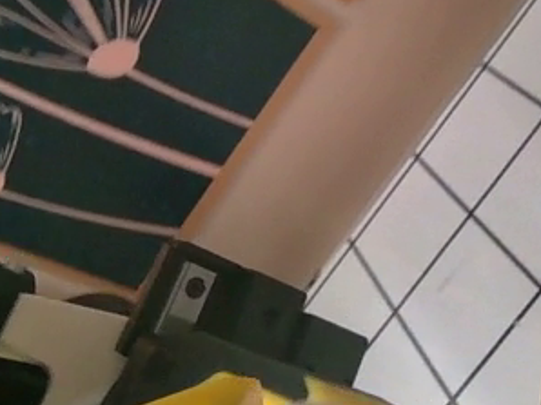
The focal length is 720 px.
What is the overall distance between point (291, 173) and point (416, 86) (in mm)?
148

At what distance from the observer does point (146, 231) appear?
0.69 meters

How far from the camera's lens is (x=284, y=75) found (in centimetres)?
64.9

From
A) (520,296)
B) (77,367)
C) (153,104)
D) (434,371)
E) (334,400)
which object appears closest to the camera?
(334,400)

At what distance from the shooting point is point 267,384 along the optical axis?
16.5 cm

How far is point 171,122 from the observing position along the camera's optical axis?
0.65 metres

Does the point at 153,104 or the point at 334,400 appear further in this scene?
the point at 153,104

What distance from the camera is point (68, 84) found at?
0.61 meters

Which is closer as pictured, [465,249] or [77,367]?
[77,367]

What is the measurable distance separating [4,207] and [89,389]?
1.588 feet

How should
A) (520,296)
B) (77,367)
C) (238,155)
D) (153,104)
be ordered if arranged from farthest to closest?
1. (238,155)
2. (153,104)
3. (520,296)
4. (77,367)

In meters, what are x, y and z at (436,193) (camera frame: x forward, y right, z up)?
(0.588, 0.139, 0.007)

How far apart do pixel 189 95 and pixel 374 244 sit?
0.681ft

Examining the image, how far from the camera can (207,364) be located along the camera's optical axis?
0.581 feet

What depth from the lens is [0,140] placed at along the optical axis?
2.031 feet

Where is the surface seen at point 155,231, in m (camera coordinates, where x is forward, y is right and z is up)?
(0.692, -0.104, -0.026)

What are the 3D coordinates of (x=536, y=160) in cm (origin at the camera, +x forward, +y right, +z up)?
(50.9, 19.7, 3.0)

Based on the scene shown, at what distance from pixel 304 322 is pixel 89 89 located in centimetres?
44.6

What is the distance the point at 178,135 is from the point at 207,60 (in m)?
0.07

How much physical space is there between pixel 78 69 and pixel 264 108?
15.9cm

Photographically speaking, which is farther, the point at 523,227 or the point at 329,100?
the point at 329,100

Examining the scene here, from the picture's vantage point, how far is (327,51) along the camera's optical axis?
0.65 meters

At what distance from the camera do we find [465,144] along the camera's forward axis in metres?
0.58
